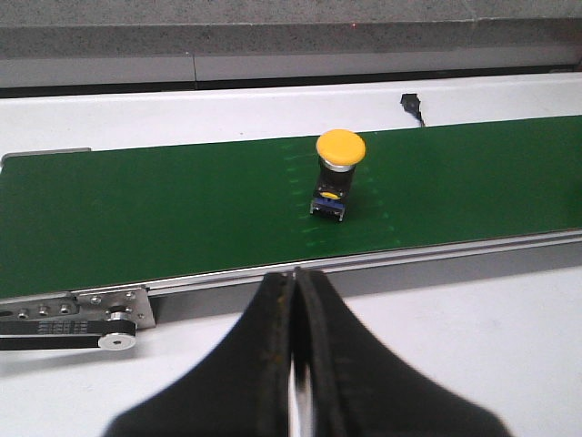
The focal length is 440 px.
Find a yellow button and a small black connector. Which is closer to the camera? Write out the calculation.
Yellow button: pixel (340, 146), depth ≈ 34.0 cm
Small black connector: pixel (411, 104), depth ≈ 60.0 cm
Depths: 34.0 < 60.0
Answer: yellow button
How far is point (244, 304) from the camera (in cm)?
40.9
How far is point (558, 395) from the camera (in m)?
0.371
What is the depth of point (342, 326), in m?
0.087
